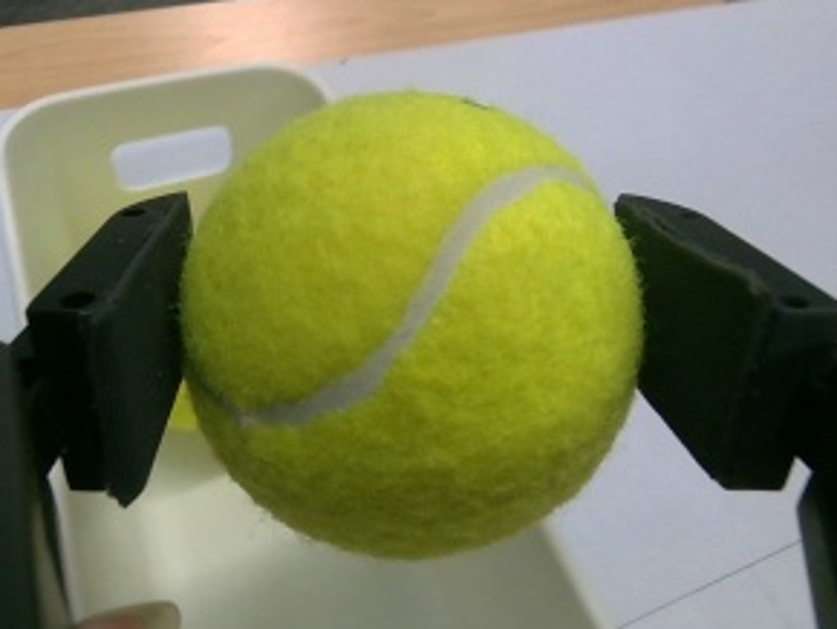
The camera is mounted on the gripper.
Set the gripper width for the yellow-green tennis ball at [414, 298]: how wide is it? Use a full sentence.
The yellow-green tennis ball at [414, 298] is approximately 2.6 inches in width.
How far is the yellow-green tennis ball at [414, 298] from where the picture was taken? Use a full sentence.
The scene depth at the yellow-green tennis ball at [414, 298] is 2.9 inches.
